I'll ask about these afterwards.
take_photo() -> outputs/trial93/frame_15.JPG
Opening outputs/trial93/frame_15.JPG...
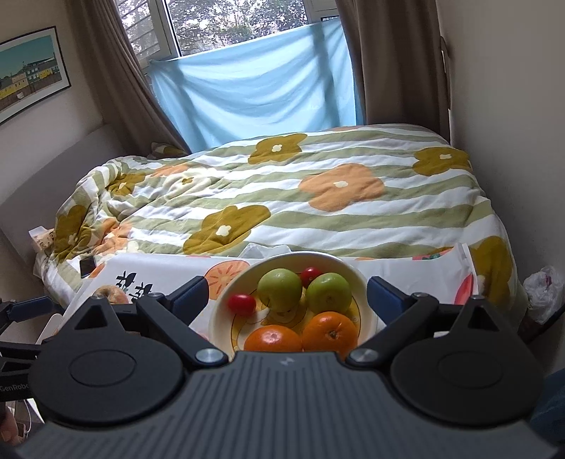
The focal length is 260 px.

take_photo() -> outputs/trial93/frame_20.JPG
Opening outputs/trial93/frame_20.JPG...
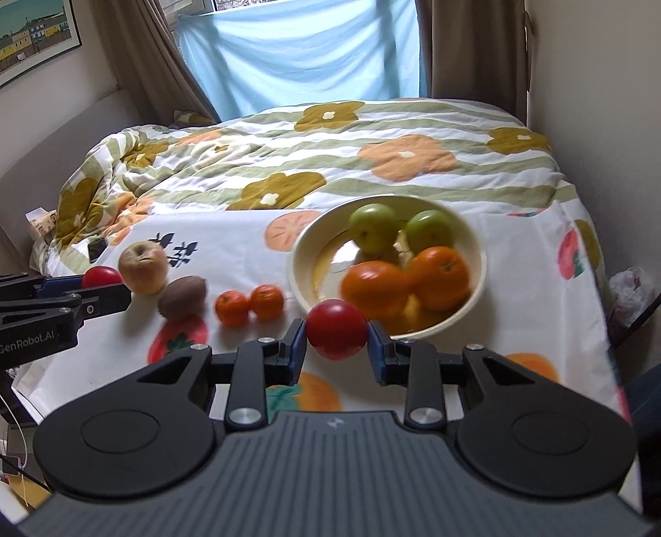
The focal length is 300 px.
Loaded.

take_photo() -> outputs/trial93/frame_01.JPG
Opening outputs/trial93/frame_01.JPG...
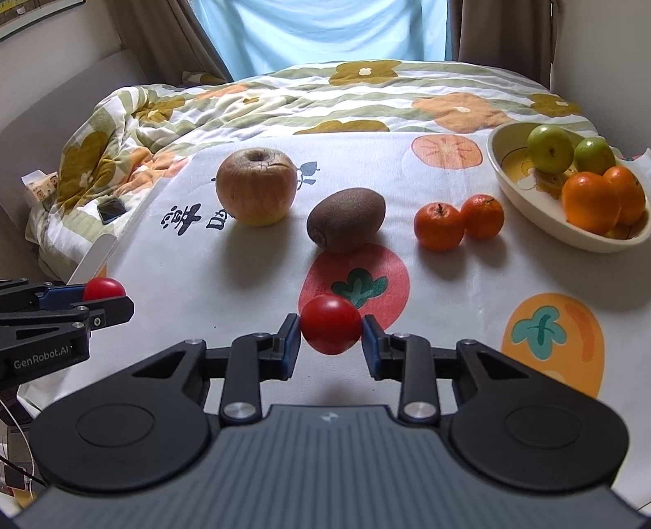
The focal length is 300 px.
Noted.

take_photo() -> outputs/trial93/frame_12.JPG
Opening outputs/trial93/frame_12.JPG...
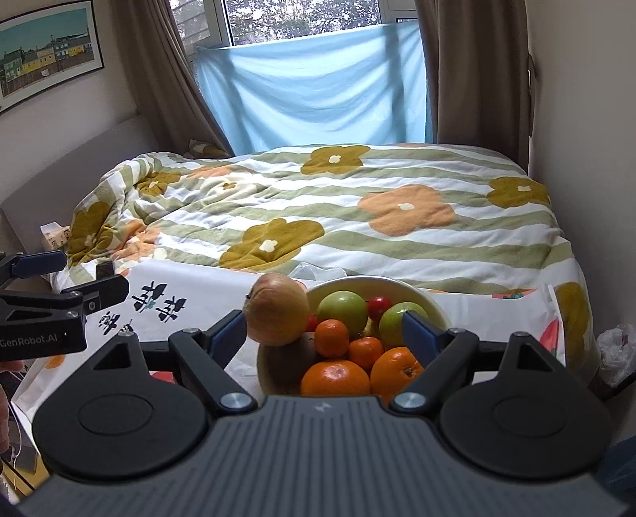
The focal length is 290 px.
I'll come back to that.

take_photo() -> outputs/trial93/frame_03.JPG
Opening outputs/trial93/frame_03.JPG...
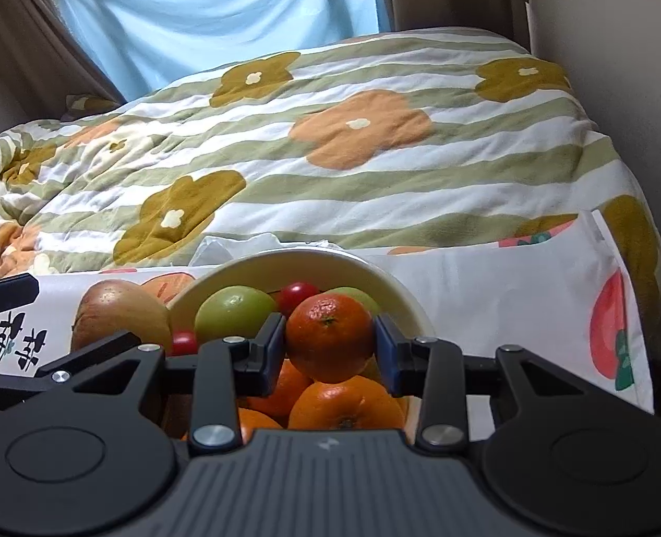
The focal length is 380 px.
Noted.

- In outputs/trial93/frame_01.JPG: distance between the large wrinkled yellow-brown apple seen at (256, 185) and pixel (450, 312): 17.3 centimeters
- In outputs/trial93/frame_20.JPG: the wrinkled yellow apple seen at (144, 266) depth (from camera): 33.0 centimeters
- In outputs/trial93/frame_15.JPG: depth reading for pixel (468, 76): 80.6 centimeters
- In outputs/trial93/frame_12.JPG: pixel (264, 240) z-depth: 85.3 centimeters
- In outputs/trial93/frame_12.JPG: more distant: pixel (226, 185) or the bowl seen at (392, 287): pixel (226, 185)
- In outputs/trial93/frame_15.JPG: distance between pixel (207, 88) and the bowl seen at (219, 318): 160.2 centimeters
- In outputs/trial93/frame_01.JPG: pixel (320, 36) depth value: 125.2 centimeters
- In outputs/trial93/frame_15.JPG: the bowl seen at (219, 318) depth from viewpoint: 31.4 centimeters
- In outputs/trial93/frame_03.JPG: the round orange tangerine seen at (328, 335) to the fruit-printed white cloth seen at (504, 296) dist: 17.1 centimeters
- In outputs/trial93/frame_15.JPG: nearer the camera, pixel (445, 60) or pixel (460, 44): pixel (460, 44)
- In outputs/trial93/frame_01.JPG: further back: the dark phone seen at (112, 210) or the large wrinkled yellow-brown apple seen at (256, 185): the dark phone
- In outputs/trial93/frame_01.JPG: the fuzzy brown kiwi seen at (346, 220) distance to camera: 22.1 centimeters
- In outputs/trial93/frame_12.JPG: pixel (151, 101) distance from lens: 151.6 centimeters
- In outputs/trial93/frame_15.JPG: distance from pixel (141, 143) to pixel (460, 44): 208.5 centimeters
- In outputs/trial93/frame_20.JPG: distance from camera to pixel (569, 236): 28.7 centimeters
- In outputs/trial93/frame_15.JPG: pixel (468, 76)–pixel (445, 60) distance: 21.4 centimeters
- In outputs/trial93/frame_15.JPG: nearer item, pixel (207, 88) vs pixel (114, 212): pixel (114, 212)
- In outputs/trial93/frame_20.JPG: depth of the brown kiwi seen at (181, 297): 31.1 centimeters
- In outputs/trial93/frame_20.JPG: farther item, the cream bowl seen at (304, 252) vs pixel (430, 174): pixel (430, 174)
